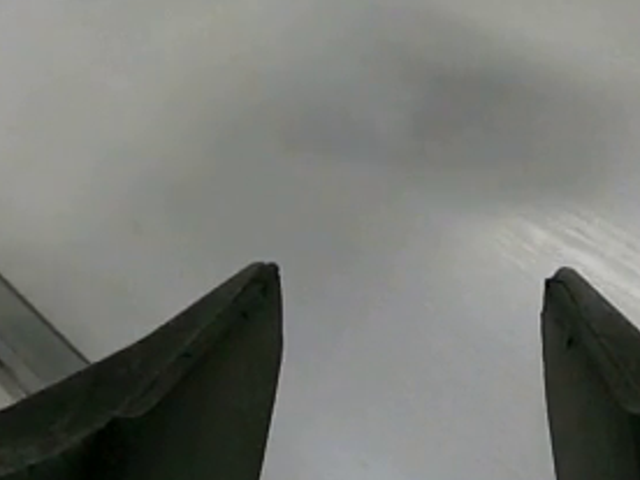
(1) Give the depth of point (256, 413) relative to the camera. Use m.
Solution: roughly 0.136 m
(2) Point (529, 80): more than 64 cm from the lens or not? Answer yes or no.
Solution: no
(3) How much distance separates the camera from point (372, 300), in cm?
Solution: roughly 48.8 cm
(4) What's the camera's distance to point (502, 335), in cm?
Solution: roughly 44.4 cm
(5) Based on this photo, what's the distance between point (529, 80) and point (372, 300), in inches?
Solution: roughly 5.6 in
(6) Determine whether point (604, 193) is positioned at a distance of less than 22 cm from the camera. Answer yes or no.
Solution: no
